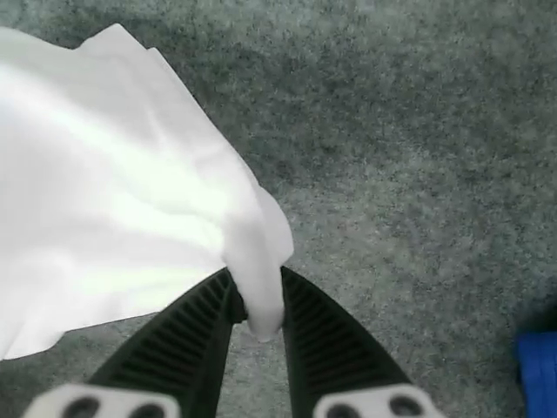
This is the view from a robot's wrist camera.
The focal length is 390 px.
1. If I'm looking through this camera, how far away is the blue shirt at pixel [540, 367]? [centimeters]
It's roughly 22.2 centimeters from the lens.
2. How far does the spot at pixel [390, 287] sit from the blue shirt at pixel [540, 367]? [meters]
roughly 0.093 meters
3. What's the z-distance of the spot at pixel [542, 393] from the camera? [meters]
0.225 meters or so.
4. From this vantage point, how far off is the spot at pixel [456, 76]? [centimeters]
It's 20.0 centimeters away.
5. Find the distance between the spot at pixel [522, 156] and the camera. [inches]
Estimated at 8.3 inches.
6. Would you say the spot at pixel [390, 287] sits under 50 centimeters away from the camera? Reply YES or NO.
YES
